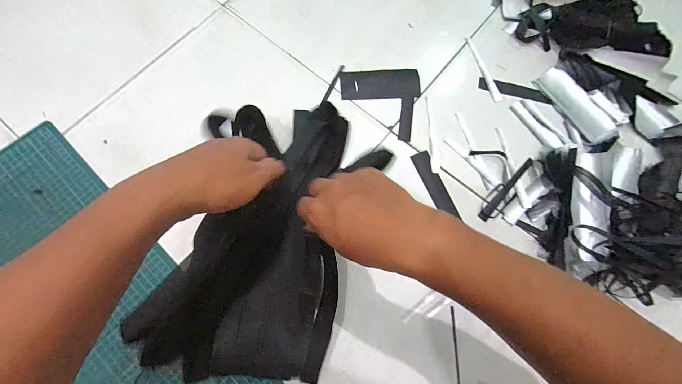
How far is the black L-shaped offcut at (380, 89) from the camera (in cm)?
50.7
